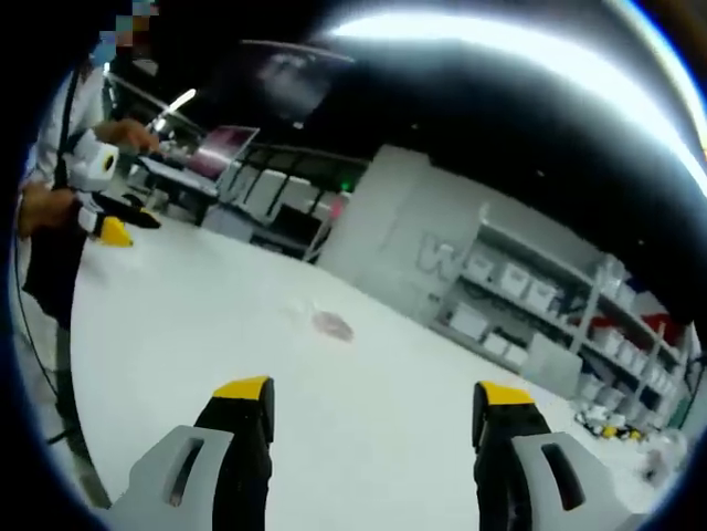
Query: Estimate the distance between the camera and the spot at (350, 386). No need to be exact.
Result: Around 28 cm.
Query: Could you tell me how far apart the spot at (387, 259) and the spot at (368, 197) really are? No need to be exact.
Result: Just about 90 cm.
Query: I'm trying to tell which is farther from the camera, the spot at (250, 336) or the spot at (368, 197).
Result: Farther: the spot at (368, 197)
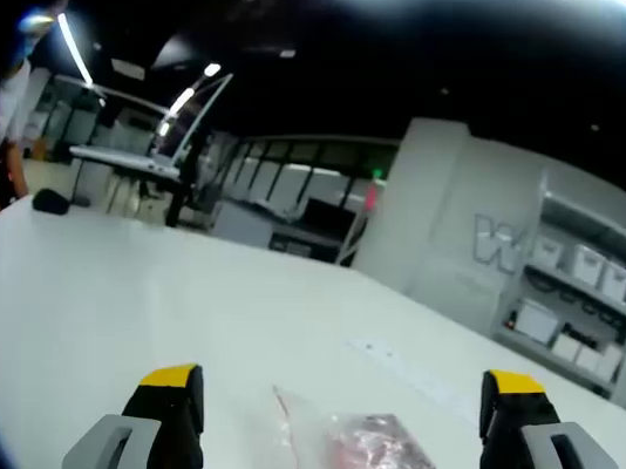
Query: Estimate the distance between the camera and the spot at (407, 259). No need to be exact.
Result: Around 251 cm.
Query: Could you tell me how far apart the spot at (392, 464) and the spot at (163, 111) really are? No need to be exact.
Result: Just about 642 cm.
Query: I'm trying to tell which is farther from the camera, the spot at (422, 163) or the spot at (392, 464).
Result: Farther: the spot at (422, 163)
